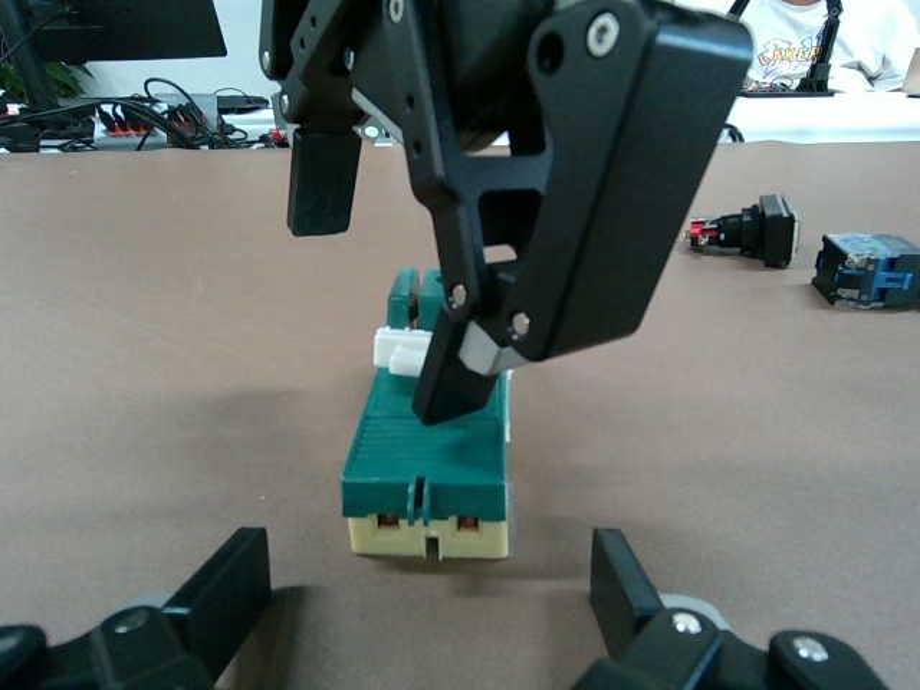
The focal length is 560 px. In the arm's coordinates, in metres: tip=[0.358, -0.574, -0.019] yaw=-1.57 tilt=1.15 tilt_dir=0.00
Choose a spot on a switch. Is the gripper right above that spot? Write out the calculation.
Switch: pixel (433, 453)
Going straight down, the gripper lands at: (429, 562)
Error right in the image ≈ 0.002 m
Error up in the image ≈ 0.006 m
Image right, in the arm's axes = (cos(yaw), sin(yaw)) = (cos(-1.57), sin(-1.57)) = (0.001, -1.000)
Image up, in the arm's axes = (-sin(yaw), cos(yaw)) = (1.000, 0.001)
Move = error right × image right + error up × image up = 0.002 × (0.001, -1.000) + 0.006 × (1.000, 0.001) = (0.006, -0.002) m
New position = tip + move = (0.358, -0.574) + (0.006, -0.002) = (0.364, -0.576) m
Distance to move = √(0.006² + (-0.002)²) = 0.006 m
Lined up (within 0.02 m)? 0.006 < 0.02, so yes
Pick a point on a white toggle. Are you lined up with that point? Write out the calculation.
White toggle: pixel (400, 347)
Going straight down, the gripper lands at: (429, 562)
Error right in the image ≈ -0.009 m
Error up in the image ≈ 0.039 m
Image right, in the arm's axes = (cos(yaw), sin(yaw)) = (cos(-1.57), sin(-1.57)) = (0.001, -1.000)
Image up, in the arm's axes = (-sin(yaw), cos(yaw)) = (1.000, 0.001)
Move = error right × image right + error up × image up = -0.009 × (0.001, -1.000) + 0.039 × (1.000, 0.001) = (0.039, 0.009) m
New position = tip + move = (0.358, -0.574) + (0.039, 0.009) = (0.397, -0.565) m
Distance to move = √(0.039² + 0.009²) = 0.040 m
Lined up (within 0.02 m)? 0.040 ≥ 0.02, so no
